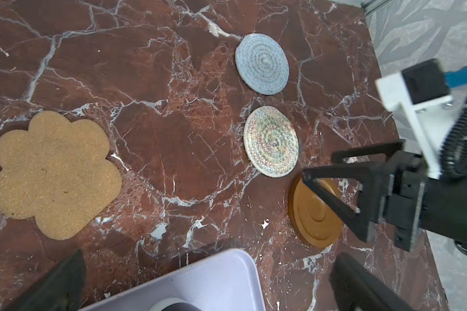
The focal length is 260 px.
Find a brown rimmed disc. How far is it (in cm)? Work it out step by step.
Position in the image: (315, 211)
Edge pixels: (289, 193), (332, 242)
Apparent size = sqrt((332 - 289)^2 + (242 - 193)^2) = 65 px
Real size ≈ 10.6 cm
Distance from the camera = focal length * real size / apparent size = 260 * 10.6 / 65 = 42.4 cm
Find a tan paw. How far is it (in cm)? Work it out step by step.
Position in the image: (55, 174)
Edge pixels: (14, 130), (94, 217)
Apparent size = sqrt((94 - 14)^2 + (217 - 130)^2) = 118 px
Real size ≈ 11.8 cm
Distance from the camera = focal length * real size / apparent size = 260 * 11.8 / 118 = 26.0 cm
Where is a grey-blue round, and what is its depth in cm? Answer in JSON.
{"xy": [262, 63], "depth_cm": 43.6}
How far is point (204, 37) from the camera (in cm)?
40.5
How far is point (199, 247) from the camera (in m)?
0.326
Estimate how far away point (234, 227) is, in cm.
35.2
